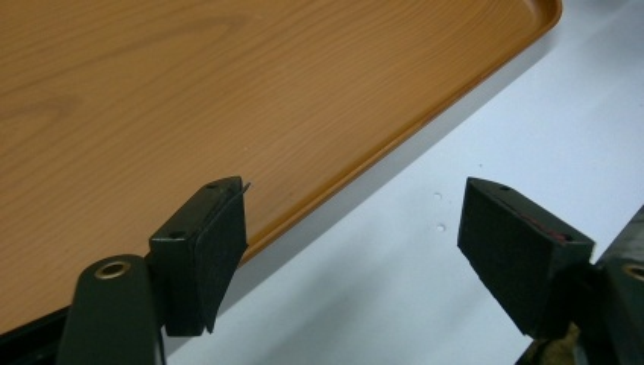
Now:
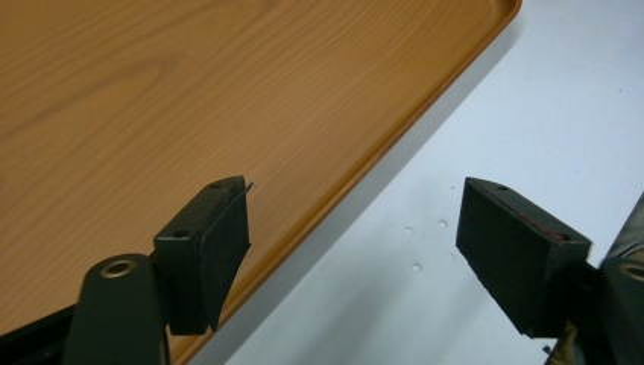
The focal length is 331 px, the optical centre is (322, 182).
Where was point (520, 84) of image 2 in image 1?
[548, 87]
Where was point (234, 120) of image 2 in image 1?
[290, 80]
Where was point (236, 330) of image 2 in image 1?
[274, 254]
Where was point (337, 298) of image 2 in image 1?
[367, 241]
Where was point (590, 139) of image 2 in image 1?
[606, 143]
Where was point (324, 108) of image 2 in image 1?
[371, 81]
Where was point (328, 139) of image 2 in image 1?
[373, 107]
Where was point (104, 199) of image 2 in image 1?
[168, 129]
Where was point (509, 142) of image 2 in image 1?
[533, 135]
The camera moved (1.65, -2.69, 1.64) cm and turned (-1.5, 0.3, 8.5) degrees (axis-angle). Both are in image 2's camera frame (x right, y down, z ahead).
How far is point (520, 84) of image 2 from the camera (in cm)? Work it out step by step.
Match in image 1: (548, 87)
Lens distortion: small
Without the rotation = (548, 87) rotated by (1.5, -0.3, -8.5) degrees = (530, 45)
Parallax in y = 45 - 84 = -39 px
Pixels from centre = 45 - 182 = -137 px
Depth = (focal length · move down - pixels from centre · move ahead) / parallax = (331 · (-2.69) - (-137) · 1.64) / (-39) = (-890.39 - (-224.68)) / (-39) = -665.71 / (-39) = 17.1 cm
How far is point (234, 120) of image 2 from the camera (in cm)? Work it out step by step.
Match in image 1: (290, 80)
Lens distortion: small
Without the rotation = (290, 80) rotated by (1.5, -0.3, -8.5) degrees = (272, 76)
Parallax in y = 76 - 120 = -44 px
Pixels from centre = 76 - 182 = -106 px
Depth = (focal length · move down - pixels from centre · move ahead) / parallax = (331 · (-2.69) - (-106) · 1.64) / (-44) = (-890.39 - (-173.84)) / (-44) = -716.55 / (-44) = 16.3 cm
